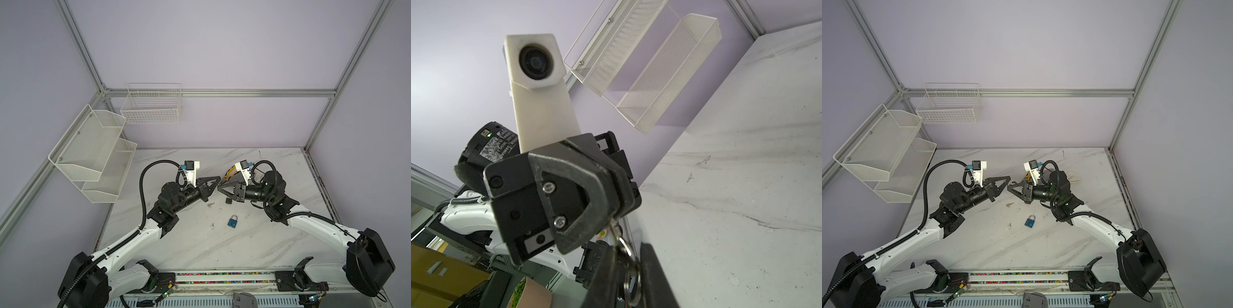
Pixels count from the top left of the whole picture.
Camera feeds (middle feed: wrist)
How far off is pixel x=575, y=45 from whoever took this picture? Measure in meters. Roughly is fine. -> 0.55 m
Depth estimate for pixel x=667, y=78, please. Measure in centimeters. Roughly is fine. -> 59 cm
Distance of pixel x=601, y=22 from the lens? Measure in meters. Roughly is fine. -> 0.54 m
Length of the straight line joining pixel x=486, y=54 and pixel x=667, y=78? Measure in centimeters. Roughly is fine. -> 53 cm
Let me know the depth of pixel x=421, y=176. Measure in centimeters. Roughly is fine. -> 63 cm
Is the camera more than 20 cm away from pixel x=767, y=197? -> yes
